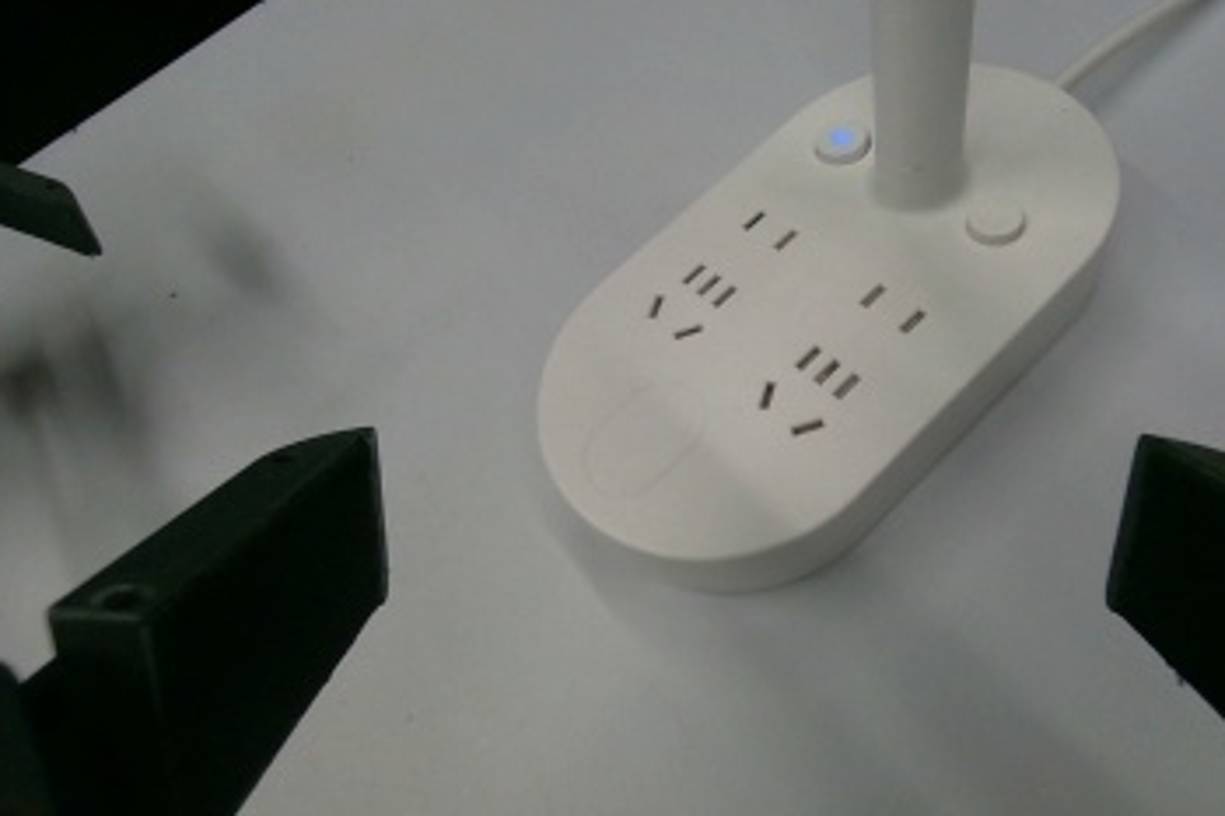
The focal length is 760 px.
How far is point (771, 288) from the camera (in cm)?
20.6
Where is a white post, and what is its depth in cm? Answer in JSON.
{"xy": [908, 19], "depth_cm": 15.9}
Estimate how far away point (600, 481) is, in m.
0.192
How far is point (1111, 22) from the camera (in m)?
0.259
